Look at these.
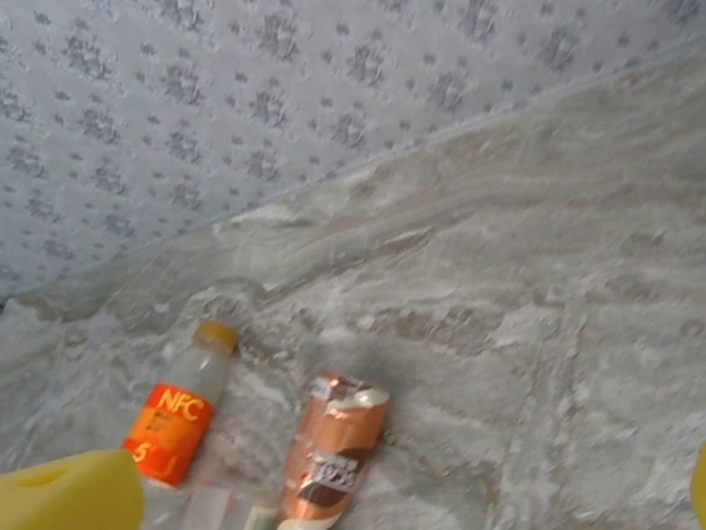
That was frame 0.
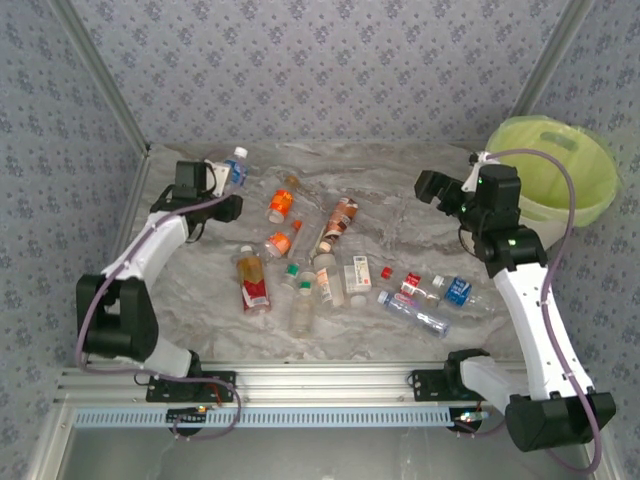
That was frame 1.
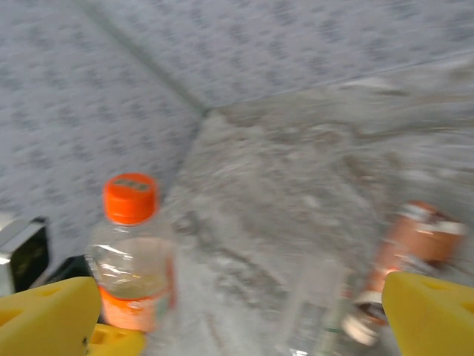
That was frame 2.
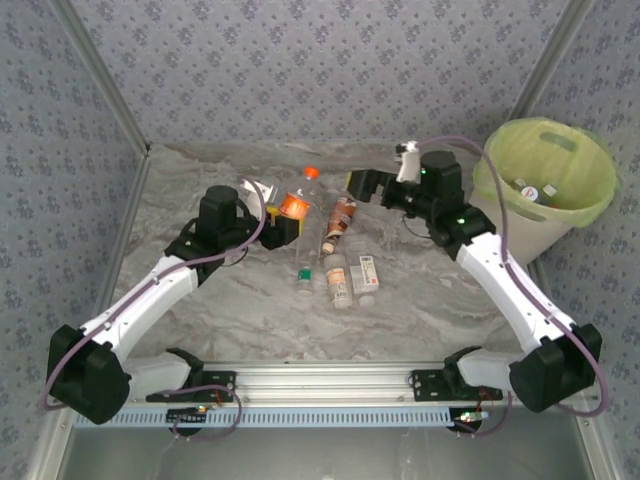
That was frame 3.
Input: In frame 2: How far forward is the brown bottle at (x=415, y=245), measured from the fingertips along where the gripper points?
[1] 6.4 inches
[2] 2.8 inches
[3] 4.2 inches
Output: [1] 6.4 inches
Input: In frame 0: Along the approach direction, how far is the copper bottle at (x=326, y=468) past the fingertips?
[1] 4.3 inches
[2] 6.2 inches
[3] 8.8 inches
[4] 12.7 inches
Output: [3] 8.8 inches
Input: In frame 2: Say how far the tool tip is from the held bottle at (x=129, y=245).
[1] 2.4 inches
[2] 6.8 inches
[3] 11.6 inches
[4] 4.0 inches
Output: [4] 4.0 inches
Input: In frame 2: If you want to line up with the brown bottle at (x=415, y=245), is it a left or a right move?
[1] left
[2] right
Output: [2] right
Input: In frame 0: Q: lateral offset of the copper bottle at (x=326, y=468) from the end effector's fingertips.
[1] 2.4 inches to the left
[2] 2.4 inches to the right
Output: [1] 2.4 inches to the left
